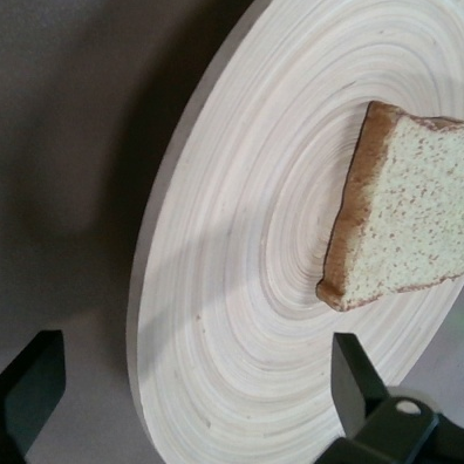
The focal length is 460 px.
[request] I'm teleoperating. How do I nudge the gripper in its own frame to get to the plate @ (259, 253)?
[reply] right: 1.0 inches, then up: 1.0 inches, then forward: 2.3 inches
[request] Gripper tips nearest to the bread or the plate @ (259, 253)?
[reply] the plate
